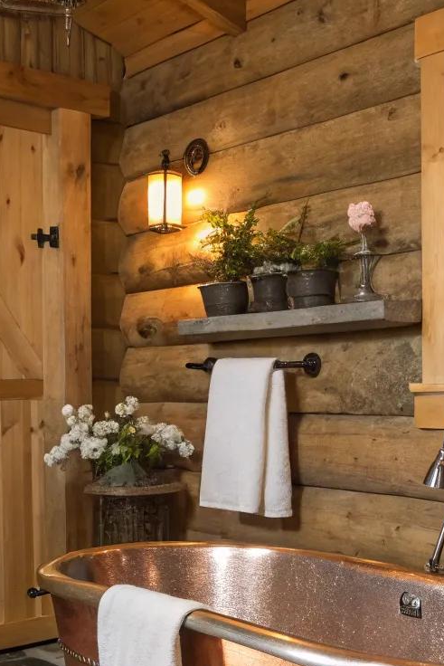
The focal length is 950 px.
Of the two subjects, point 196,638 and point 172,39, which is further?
point 172,39

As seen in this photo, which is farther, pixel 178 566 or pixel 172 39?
pixel 172 39

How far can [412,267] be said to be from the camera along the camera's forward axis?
2.85 metres

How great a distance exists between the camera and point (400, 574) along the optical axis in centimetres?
236

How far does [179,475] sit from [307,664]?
2114mm

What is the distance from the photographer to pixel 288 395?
3.25 m

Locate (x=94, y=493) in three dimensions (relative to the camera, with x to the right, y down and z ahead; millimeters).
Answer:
(-466, 587, 3429)

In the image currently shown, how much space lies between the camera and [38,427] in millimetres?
3919

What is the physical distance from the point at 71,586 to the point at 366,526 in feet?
3.54

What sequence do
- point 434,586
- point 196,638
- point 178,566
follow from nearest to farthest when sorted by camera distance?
1. point 196,638
2. point 434,586
3. point 178,566

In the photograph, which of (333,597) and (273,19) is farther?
(273,19)

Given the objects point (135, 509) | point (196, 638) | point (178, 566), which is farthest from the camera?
point (135, 509)

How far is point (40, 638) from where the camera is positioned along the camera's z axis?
387cm

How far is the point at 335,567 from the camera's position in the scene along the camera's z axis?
252 cm

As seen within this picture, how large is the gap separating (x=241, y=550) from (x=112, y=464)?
95cm

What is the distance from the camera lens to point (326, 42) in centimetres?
322

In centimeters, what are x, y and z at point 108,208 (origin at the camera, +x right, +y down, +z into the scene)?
(-49, -53, 424)

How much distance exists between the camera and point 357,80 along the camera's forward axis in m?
3.08

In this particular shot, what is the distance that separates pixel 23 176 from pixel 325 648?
2831mm

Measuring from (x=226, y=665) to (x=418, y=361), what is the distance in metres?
1.28

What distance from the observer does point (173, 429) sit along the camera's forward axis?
352 centimetres

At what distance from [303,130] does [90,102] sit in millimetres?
1162

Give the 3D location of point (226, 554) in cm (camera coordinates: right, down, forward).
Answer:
(1, 65, 274)
